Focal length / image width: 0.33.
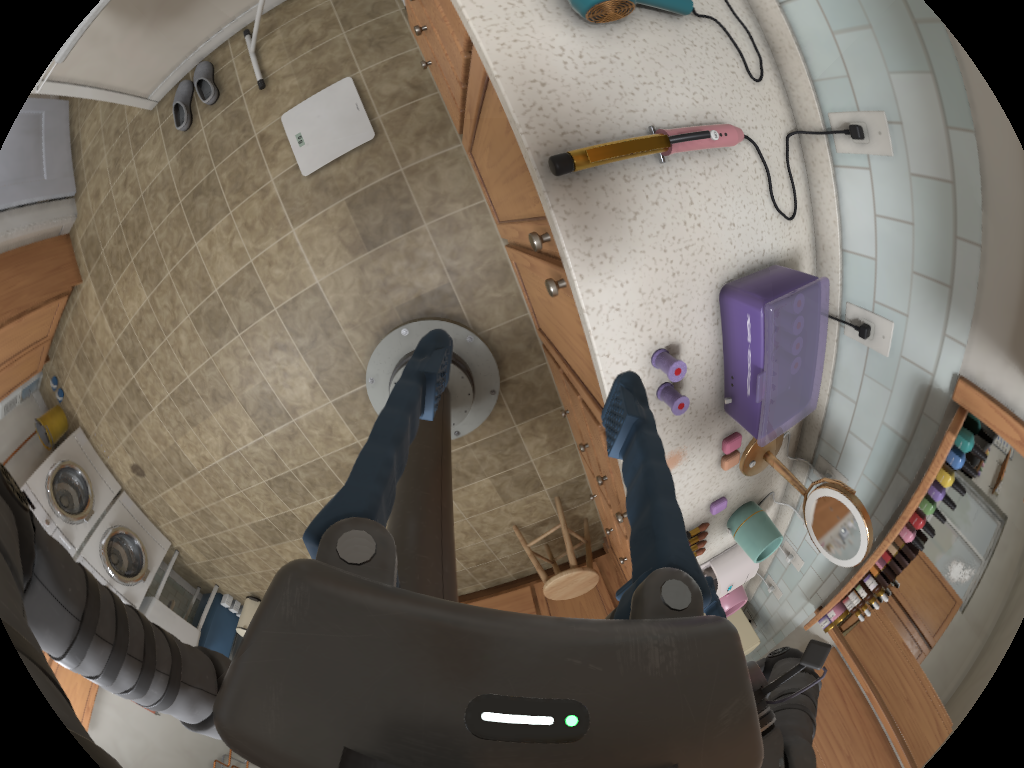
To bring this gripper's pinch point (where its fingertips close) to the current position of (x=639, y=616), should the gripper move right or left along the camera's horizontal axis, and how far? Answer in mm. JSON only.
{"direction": "right", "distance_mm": 19}

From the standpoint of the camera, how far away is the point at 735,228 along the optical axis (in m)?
0.388

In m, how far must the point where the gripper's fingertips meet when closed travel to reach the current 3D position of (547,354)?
0.993

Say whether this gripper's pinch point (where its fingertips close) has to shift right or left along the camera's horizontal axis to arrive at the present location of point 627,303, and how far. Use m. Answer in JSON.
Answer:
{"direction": "right", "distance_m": 0.141}

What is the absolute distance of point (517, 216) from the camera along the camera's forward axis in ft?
2.180

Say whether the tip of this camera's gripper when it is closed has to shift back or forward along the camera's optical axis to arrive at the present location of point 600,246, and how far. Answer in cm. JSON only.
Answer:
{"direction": "forward", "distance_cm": 20.3}

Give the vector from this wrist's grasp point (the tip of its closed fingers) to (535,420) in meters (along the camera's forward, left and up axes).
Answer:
(1.341, -0.096, -0.167)

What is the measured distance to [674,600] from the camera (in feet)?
0.208

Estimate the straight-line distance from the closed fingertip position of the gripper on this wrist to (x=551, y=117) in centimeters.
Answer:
32.6

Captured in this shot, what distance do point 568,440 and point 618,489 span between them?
0.826 m

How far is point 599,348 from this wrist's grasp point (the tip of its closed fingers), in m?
0.288

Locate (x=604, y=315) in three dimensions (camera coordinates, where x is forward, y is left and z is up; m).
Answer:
(0.421, -0.119, 0.088)

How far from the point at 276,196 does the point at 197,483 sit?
1737mm

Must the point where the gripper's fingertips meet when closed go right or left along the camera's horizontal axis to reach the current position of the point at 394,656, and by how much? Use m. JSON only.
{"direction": "left", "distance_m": 0.028}

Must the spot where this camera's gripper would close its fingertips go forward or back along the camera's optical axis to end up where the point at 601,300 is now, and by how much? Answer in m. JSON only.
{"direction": "forward", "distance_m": 0.234}

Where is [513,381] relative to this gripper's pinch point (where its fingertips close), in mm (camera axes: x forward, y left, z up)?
(1236, 4, 8)

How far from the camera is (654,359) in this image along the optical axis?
1.494 ft

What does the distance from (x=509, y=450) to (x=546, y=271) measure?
1106 mm

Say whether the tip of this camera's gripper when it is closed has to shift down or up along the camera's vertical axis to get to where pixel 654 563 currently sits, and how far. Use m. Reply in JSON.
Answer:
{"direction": "down", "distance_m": 0.054}

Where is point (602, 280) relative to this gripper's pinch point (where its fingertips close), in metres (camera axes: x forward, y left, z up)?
(0.223, -0.103, 0.126)
